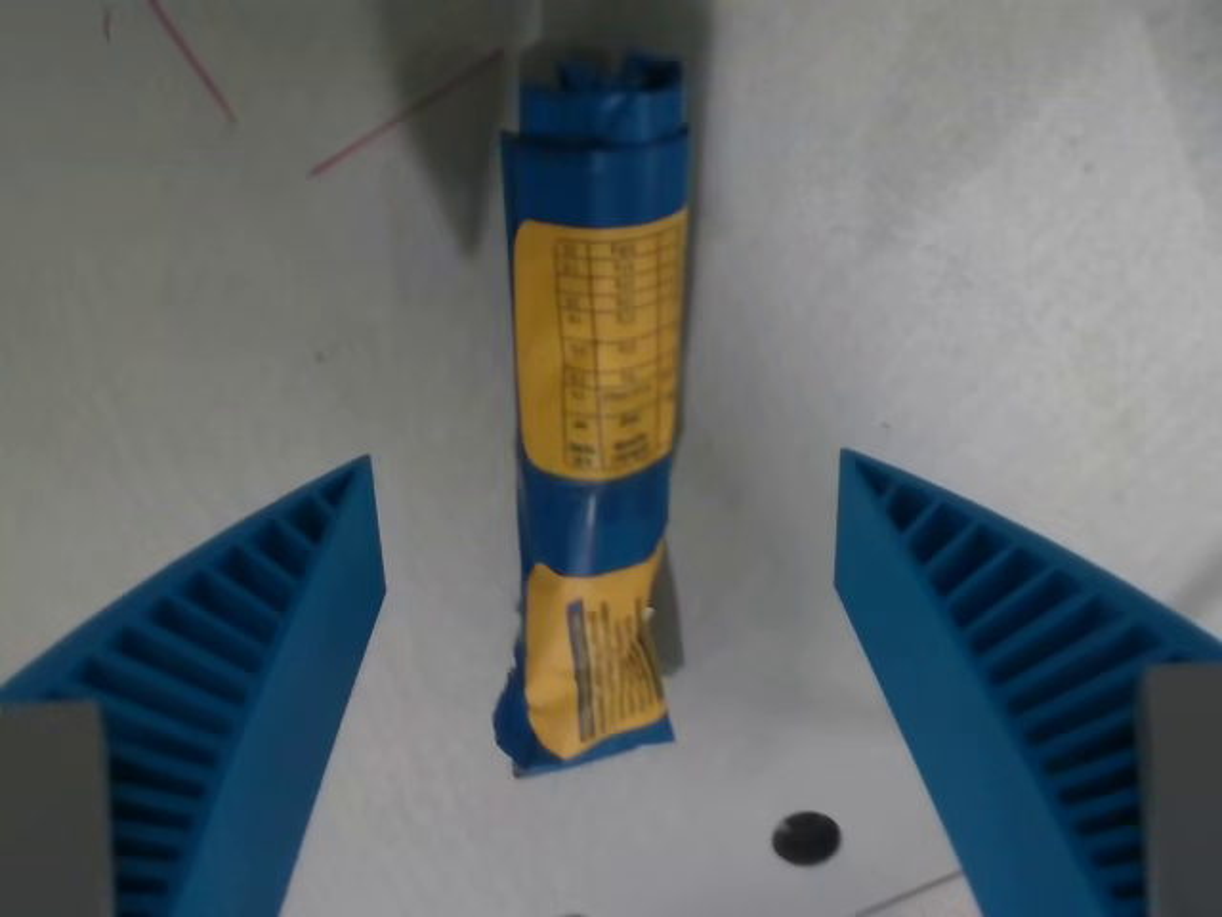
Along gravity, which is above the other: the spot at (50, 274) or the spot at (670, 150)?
It's the spot at (670, 150).
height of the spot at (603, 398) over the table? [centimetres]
Its height is 3.5 centimeters.
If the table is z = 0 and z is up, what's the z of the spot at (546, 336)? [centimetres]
It's 3.0 centimeters up.
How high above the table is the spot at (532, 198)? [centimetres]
Its height is 2.9 centimeters.
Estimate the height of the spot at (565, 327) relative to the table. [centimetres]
Its height is 3.2 centimeters.
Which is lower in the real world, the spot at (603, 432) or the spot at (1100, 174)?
It's the spot at (1100, 174).
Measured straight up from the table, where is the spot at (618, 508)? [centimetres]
It's 3.4 centimeters up.
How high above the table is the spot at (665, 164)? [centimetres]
Its height is 3.2 centimeters.
